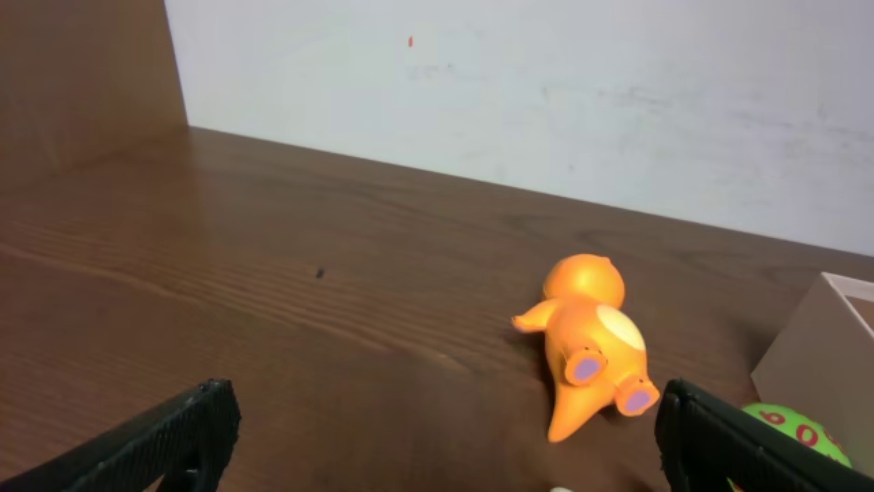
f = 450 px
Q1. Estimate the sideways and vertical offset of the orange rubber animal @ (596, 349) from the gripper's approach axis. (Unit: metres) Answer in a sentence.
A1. It's 0.095 m right and 0.101 m down in the gripper's frame.

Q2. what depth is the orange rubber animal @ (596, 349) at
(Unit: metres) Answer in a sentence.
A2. The depth is 0.268 m.

